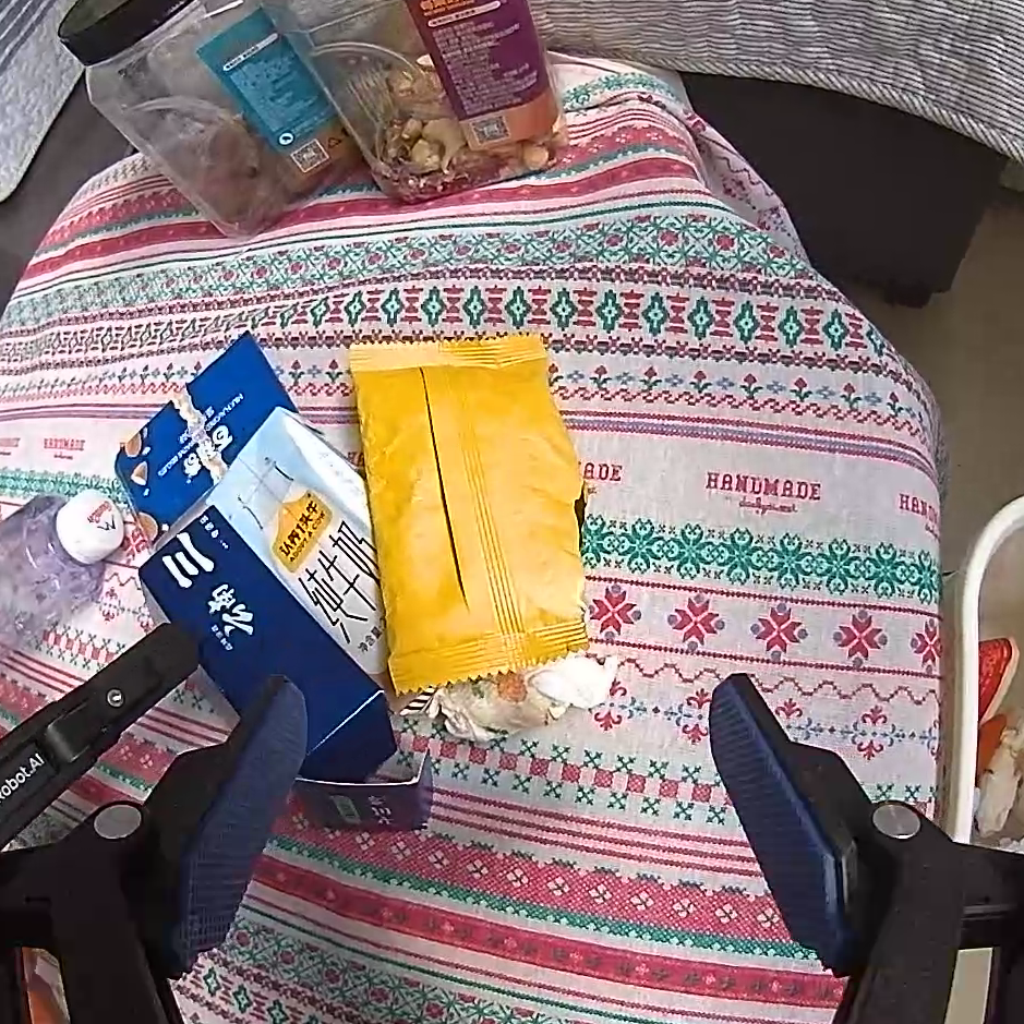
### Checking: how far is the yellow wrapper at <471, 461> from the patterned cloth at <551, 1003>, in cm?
19.6cm

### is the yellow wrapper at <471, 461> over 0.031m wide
yep

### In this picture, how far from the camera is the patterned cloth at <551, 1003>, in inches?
7.6in

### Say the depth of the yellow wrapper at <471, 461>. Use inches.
8.7in

